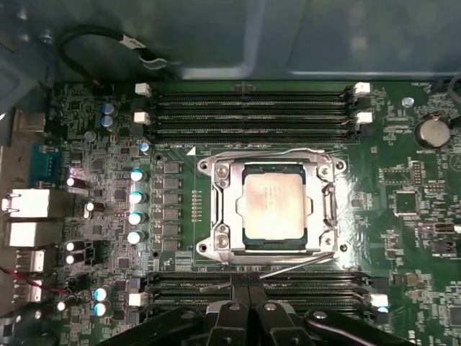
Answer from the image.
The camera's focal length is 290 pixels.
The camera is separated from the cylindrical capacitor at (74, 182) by nineteen centimetres.
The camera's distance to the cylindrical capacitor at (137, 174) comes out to nineteen centimetres.
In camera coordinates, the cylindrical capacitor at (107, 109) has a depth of twenty centimetres.
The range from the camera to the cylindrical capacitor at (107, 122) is twenty centimetres.
